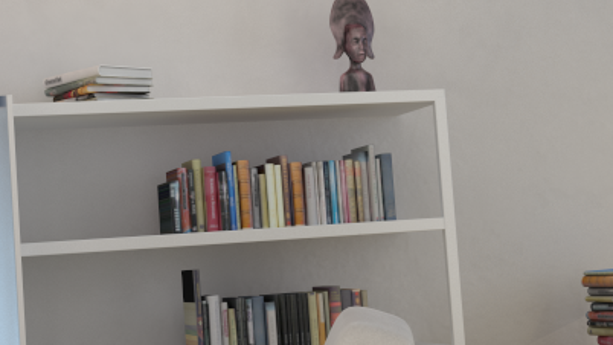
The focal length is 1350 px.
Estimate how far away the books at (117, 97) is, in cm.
480.3
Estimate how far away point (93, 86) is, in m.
4.795
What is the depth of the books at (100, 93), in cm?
479.0
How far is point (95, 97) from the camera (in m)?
4.800
